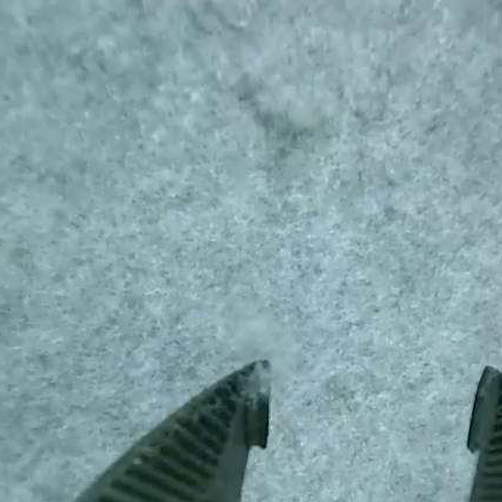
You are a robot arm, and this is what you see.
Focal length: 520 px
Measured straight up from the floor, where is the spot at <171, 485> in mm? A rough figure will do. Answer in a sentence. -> Its height is 73 mm.
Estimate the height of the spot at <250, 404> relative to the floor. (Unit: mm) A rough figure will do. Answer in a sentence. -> Its height is 49 mm.
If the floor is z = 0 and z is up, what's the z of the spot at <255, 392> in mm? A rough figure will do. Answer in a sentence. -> Its height is 48 mm.
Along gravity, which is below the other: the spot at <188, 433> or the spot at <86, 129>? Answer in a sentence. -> The spot at <86, 129> is lower.
